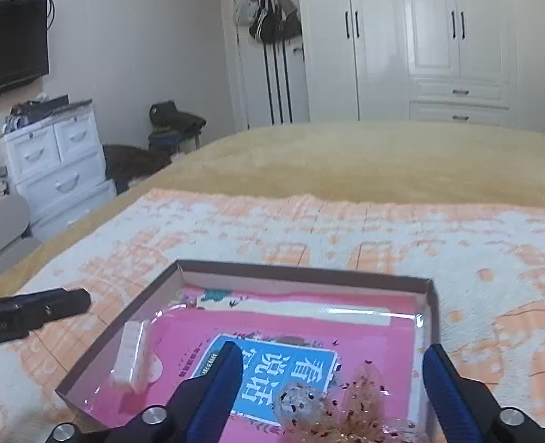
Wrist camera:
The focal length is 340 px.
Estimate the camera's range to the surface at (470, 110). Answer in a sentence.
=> The camera sees the surface at (470, 110) at a depth of 2098 mm.
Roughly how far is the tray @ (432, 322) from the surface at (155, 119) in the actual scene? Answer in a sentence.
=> Going straight from the tray @ (432, 322) to the surface at (155, 119) covers 2472 mm.
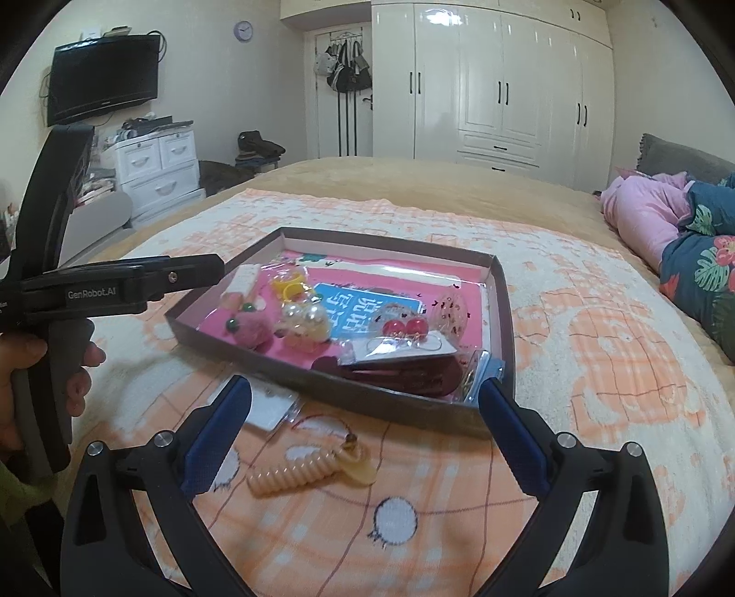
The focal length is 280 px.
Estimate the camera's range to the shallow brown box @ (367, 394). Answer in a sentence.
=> The camera sees the shallow brown box @ (367, 394) at a depth of 171 mm.
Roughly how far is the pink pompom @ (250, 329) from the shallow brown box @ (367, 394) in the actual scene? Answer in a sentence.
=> Going straight from the pink pompom @ (250, 329) to the shallow brown box @ (367, 394) covers 117 mm.
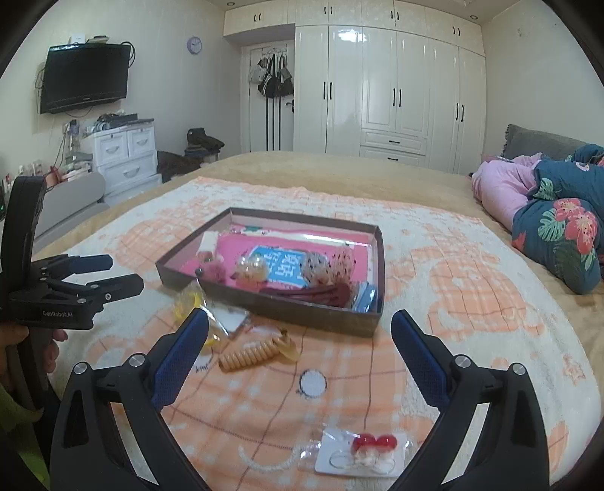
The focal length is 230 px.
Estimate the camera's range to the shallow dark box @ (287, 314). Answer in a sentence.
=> The camera sees the shallow dark box @ (287, 314) at a depth of 247 mm.
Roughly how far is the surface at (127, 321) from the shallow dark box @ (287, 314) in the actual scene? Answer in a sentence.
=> Going straight from the surface at (127, 321) to the shallow dark box @ (287, 314) covers 205 mm.
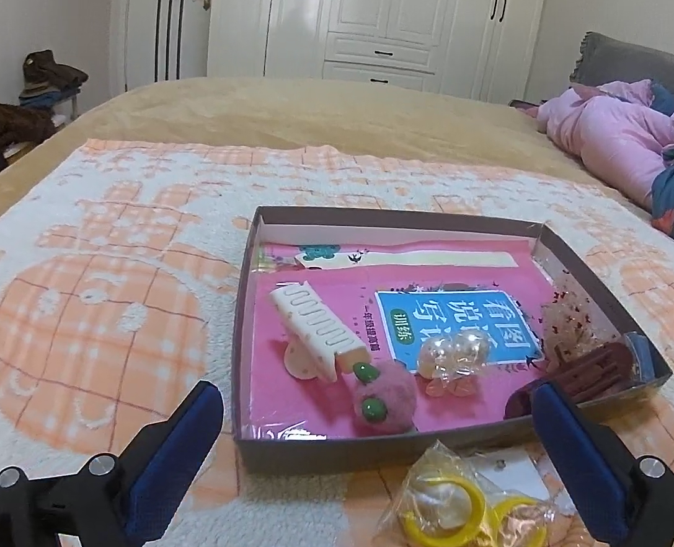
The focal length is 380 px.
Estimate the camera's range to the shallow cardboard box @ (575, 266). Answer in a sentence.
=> The camera sees the shallow cardboard box @ (575, 266) at a depth of 324 mm.
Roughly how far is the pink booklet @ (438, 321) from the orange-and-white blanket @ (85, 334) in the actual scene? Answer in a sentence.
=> Going straight from the pink booklet @ (438, 321) to the orange-and-white blanket @ (85, 334) covers 262 mm.
